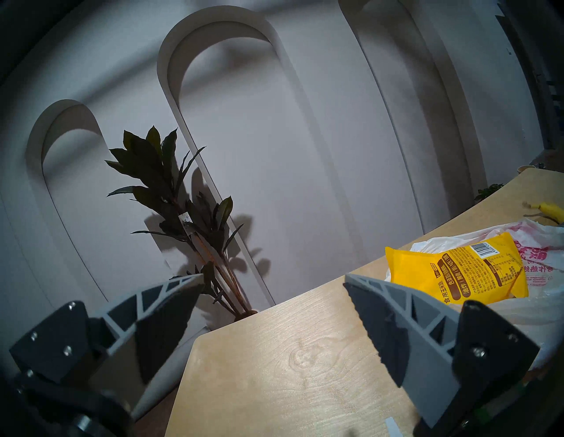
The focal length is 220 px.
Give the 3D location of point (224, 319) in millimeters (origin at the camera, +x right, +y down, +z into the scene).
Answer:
(-405, 762, 1537)

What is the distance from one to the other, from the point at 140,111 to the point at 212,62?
604 millimetres

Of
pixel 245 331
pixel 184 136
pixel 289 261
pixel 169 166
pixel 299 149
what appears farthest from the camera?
pixel 289 261

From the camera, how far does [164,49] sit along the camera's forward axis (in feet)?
3.916

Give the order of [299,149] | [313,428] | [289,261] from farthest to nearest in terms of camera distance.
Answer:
[289,261] > [299,149] > [313,428]

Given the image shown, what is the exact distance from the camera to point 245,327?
1.643 feet

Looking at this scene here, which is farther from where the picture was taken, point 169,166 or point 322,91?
point 322,91

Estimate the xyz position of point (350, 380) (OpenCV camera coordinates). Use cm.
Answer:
(10.6, 24.2, 28.6)

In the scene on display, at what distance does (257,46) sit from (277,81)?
0.289 m

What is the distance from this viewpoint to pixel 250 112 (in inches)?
57.39

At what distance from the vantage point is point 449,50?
1.308 meters

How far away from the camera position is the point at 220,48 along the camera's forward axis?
1351 millimetres

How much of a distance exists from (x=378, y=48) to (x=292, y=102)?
0.869 m

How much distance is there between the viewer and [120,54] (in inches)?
43.48

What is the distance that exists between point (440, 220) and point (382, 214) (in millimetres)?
766

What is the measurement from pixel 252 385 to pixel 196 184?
1198mm

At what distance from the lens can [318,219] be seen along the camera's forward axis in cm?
164.8

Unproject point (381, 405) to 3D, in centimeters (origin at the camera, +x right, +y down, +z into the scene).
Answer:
(13.4, 24.4, 23.0)

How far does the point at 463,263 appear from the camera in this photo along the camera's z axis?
31.5cm

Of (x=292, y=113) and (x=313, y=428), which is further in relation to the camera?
(x=292, y=113)

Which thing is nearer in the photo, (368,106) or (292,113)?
(368,106)

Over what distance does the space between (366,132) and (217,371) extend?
150.9 centimetres

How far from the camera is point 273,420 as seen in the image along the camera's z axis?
26.9 centimetres
